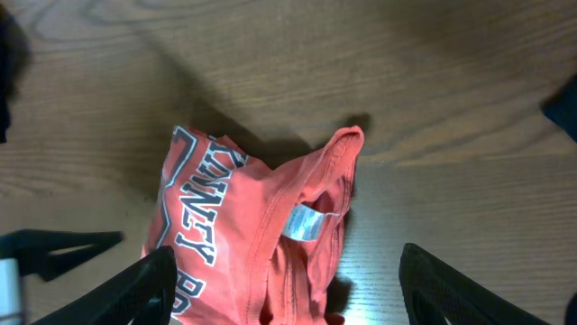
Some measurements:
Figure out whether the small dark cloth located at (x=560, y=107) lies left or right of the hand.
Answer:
right
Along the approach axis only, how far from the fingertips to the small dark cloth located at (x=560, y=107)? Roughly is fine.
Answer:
Around 0.16 m to go.
